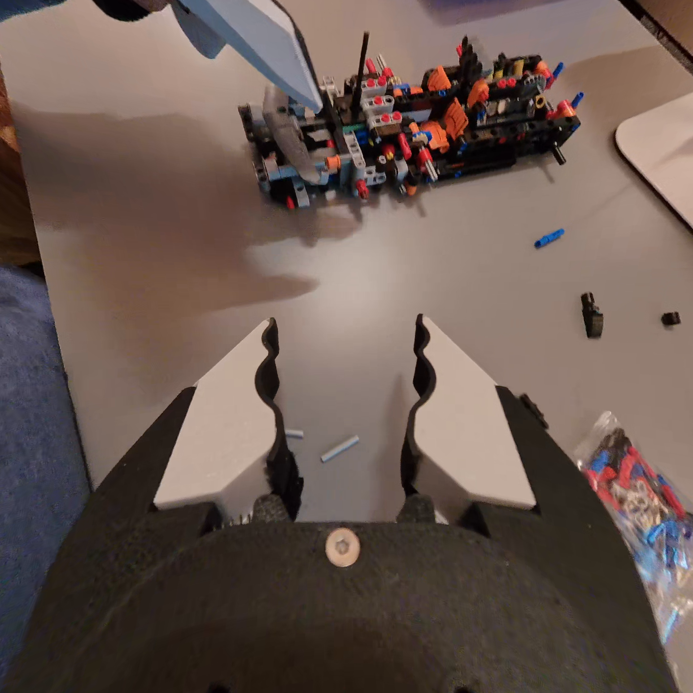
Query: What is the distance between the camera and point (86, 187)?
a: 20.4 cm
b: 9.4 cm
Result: a
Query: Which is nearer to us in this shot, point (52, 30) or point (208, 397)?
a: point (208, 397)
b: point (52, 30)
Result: a
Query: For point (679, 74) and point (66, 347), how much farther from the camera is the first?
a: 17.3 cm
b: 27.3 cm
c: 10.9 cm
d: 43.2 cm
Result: c
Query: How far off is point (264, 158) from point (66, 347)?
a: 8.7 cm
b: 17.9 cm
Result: b
